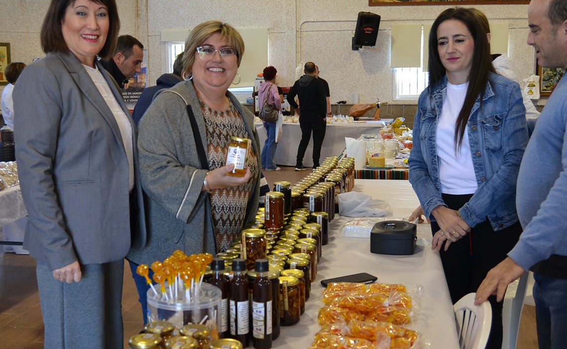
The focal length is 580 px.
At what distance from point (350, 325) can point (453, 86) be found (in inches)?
45.4

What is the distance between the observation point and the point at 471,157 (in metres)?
2.16

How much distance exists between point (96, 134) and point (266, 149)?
755 cm

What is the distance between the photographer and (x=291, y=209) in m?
2.44

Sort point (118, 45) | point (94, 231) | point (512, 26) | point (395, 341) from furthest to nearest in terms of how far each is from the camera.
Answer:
point (512, 26), point (118, 45), point (94, 231), point (395, 341)

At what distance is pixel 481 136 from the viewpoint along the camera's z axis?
212cm

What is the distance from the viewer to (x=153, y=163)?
6.49 feet

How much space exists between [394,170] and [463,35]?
81.2 inches

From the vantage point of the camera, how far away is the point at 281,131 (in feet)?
31.7

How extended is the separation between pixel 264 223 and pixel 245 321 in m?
0.72

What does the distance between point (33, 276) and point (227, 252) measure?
11.3 feet

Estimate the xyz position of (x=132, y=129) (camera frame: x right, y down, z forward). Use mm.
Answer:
(-532, -159, 2057)

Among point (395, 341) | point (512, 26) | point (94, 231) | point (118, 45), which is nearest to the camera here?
point (395, 341)

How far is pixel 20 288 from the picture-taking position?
14.1 ft

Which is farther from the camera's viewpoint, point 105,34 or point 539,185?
point 105,34

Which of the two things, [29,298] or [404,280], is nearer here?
[404,280]

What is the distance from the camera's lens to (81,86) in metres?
1.87

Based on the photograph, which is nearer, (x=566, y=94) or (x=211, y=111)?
(x=566, y=94)

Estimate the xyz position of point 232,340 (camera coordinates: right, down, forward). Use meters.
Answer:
(-0.10, 0.33, 1.17)

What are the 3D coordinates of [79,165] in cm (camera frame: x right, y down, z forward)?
(-63, -3, 183)

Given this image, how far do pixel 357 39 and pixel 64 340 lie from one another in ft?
34.2

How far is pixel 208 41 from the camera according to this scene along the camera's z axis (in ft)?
6.87

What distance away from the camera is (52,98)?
5.82 feet
